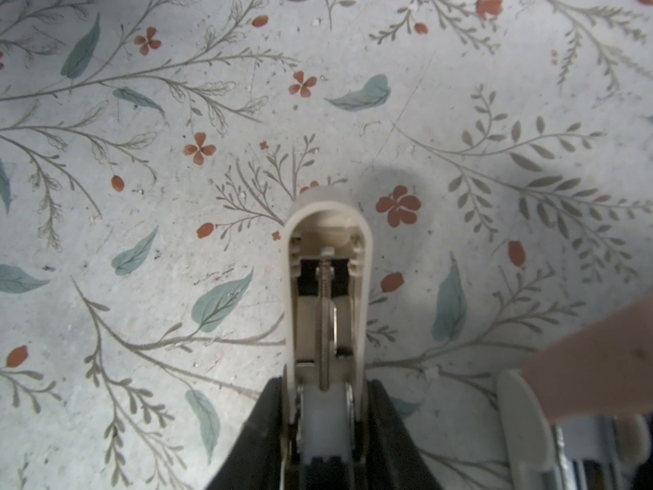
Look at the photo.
which farther the point at (518, 233) or the point at (389, 437) - the point at (518, 233)
the point at (169, 308) depth value - 12.0 cm
range to the point at (195, 117) - 12.8 cm
3D dist the point at (195, 117) to the point at (365, 160) - 8.2 cm
proximity winner the point at (543, 309) vs the point at (76, 173) - the point at (543, 309)
camera range to the point at (365, 160) - 11.8 cm
